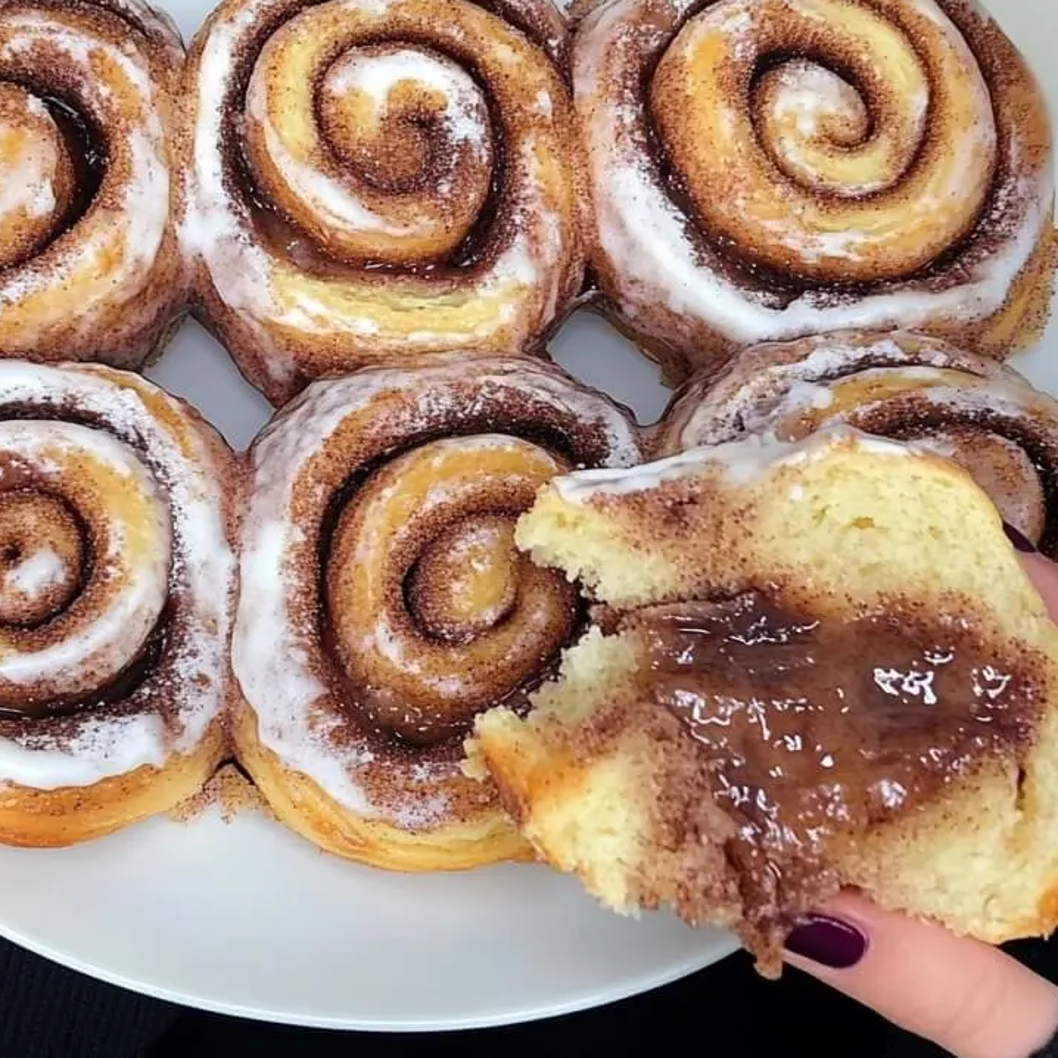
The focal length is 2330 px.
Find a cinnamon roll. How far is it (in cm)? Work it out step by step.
Location: (404, 594)
Opposite edges: (336, 852), (463, 358)
Size in the image = √((463 − 336)² + (852 − 358)²) = 510 px
True size ≈ 9.5 cm
Distance from the camera = focal length × true size ÷ size in the image = 2330 × 9.5 ÷ 510 = 43.4 cm
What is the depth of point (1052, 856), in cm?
38.4
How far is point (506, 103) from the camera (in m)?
0.466
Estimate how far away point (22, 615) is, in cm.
42.9
